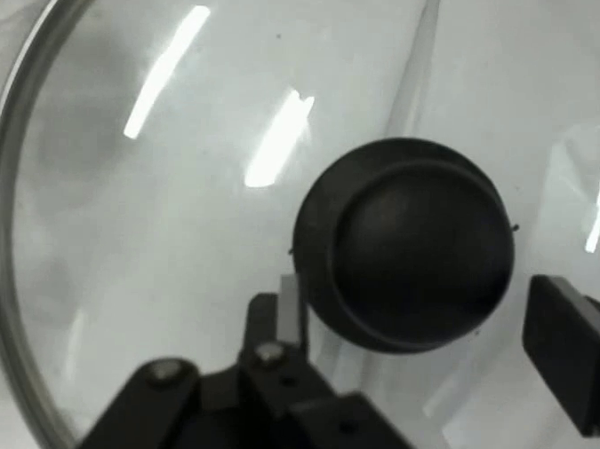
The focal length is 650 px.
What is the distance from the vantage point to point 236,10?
205 mm

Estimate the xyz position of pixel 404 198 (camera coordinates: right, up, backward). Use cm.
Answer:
(2.5, 0.6, -15.5)

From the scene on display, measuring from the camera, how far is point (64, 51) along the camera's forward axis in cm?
20.3

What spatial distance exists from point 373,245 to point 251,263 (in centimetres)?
6.4

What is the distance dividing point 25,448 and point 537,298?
0.163m

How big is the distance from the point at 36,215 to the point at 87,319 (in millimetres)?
36

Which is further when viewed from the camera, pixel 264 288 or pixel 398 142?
pixel 264 288

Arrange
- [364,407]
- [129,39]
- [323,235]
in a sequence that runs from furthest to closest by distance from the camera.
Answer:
[129,39]
[323,235]
[364,407]

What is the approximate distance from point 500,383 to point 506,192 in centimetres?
6.3

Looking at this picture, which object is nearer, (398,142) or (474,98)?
(398,142)

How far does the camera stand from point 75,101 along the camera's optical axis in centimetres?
20.3

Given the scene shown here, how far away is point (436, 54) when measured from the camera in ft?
0.684

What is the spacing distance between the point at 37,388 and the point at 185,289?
2.13 inches

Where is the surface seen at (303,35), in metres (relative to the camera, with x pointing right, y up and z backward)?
(0.001, 0.060, -0.206)

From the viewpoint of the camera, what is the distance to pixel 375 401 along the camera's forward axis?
21.1 centimetres

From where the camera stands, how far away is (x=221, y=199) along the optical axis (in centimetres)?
20.7

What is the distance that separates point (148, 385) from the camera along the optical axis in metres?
0.111

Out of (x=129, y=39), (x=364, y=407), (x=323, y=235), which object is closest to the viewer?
(x=364, y=407)

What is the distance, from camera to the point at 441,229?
155 millimetres

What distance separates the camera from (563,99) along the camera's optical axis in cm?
21.0

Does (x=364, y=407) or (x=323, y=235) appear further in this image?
(x=323, y=235)

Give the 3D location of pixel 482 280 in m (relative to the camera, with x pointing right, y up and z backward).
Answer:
(0.044, -0.014, -0.157)
